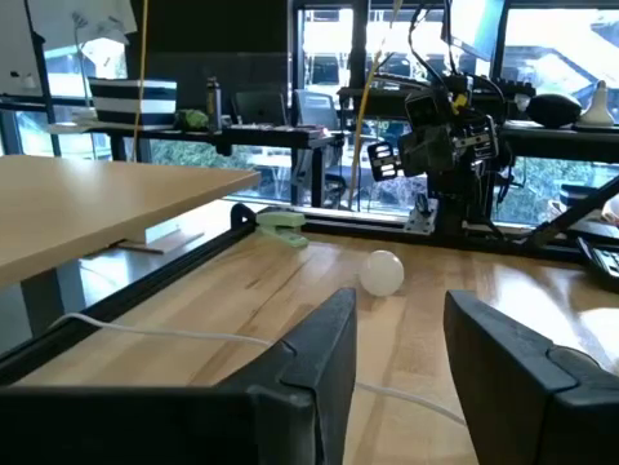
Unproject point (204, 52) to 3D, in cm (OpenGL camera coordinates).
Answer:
(-80.6, 139.7, -334.4)

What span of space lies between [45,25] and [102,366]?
3949 mm

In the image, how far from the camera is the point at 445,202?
0.728m

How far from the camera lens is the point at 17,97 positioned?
3599 mm

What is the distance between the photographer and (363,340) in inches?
17.32

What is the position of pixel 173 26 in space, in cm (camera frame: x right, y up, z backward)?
(-104.8, 160.1, -337.2)

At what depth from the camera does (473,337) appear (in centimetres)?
8.1

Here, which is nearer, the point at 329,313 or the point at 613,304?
the point at 329,313

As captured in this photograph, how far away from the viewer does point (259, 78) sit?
3.281 m

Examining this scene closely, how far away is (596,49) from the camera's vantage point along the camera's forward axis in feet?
9.420

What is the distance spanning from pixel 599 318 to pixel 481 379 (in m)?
0.512

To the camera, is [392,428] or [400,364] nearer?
[392,428]

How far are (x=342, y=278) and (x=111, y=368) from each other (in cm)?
30.8

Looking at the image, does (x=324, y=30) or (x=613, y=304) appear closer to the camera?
(x=613, y=304)

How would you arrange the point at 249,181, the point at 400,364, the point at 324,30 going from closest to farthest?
the point at 400,364 < the point at 249,181 < the point at 324,30

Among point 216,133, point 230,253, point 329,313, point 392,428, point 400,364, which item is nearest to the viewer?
point 329,313

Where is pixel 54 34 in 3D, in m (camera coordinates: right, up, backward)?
(-1.973, 1.544, -3.473)

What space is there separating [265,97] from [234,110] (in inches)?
7.94

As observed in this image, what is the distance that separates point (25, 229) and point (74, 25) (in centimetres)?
360.2

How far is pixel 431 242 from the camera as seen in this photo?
738mm

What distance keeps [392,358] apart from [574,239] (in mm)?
535

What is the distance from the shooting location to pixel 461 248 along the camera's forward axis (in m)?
0.719

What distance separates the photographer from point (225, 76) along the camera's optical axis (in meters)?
3.332
